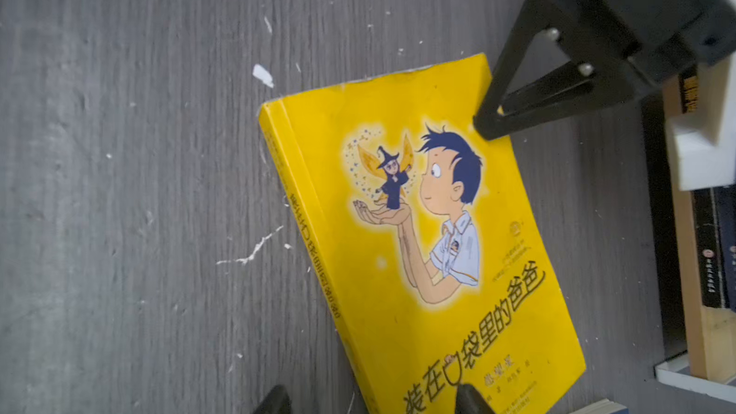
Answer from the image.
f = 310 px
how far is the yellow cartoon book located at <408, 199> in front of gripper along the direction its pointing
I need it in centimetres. approximately 9.2 cm
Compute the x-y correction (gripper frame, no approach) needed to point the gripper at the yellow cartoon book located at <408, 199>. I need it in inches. 0.8 in right and 0.9 in up
